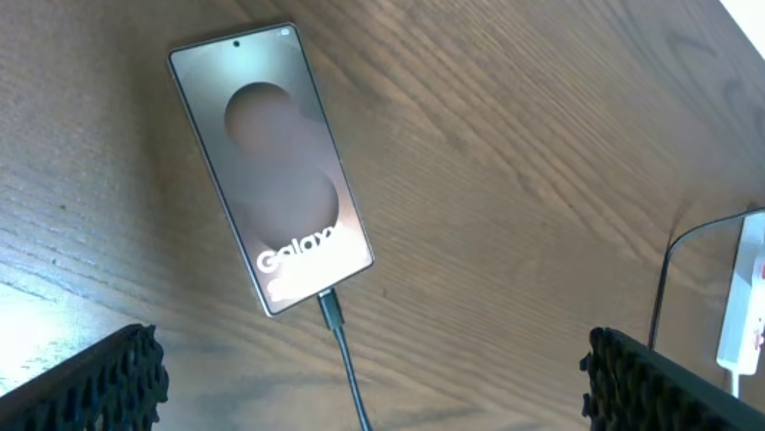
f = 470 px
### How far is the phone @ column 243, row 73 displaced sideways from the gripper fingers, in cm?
8.1 centimetres to the left

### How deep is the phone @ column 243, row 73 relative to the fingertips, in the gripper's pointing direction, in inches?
Around 7.7 inches

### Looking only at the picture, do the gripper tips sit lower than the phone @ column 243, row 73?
Yes

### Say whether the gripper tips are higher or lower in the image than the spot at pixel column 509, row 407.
Higher

